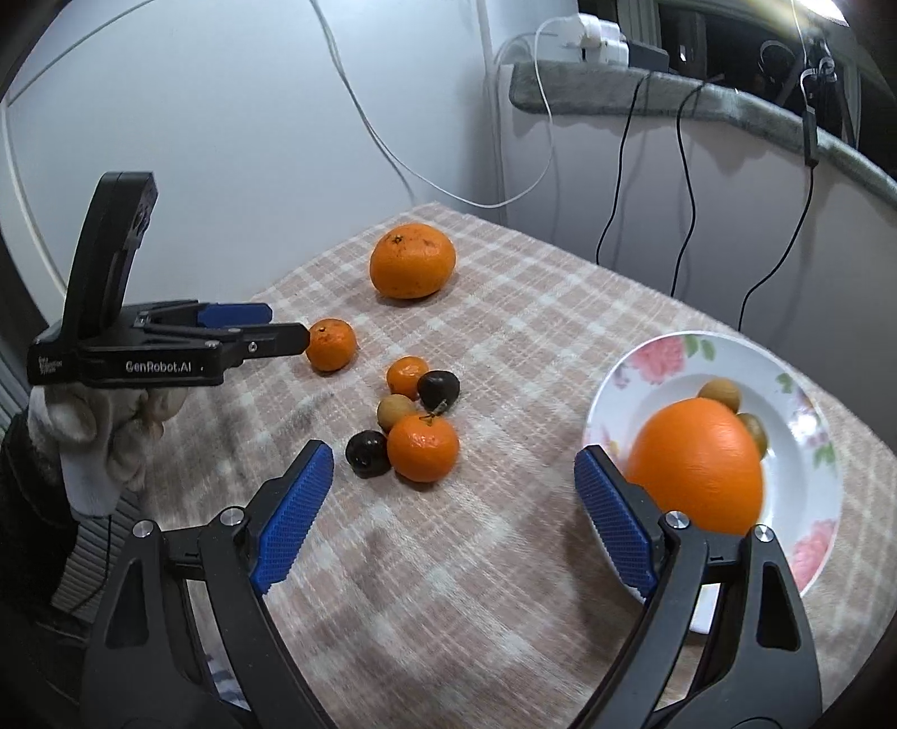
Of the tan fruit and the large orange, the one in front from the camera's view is the tan fruit.
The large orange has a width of 0.07 m.
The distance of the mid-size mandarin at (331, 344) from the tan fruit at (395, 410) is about 0.08 m.
